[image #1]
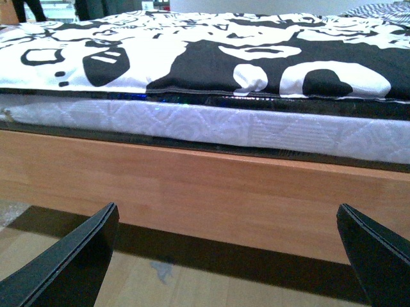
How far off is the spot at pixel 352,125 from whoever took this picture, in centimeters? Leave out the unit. 29.0
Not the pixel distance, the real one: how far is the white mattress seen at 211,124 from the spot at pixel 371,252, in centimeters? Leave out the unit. 26.2
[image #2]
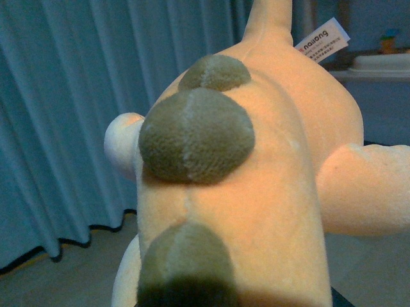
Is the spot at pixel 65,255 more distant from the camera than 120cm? No.
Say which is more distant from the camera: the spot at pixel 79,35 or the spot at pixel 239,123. spot at pixel 79,35
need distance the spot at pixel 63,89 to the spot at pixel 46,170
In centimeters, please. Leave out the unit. 28.5
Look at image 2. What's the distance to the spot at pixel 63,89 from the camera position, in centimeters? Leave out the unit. 84.5
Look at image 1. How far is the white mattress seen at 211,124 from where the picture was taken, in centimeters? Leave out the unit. 32.8
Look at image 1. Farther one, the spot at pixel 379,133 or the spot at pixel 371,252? spot at pixel 379,133
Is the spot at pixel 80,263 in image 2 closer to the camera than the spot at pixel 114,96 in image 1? No.
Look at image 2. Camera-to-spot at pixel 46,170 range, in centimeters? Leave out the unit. 88.4
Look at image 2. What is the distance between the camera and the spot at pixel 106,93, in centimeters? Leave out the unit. 91.4
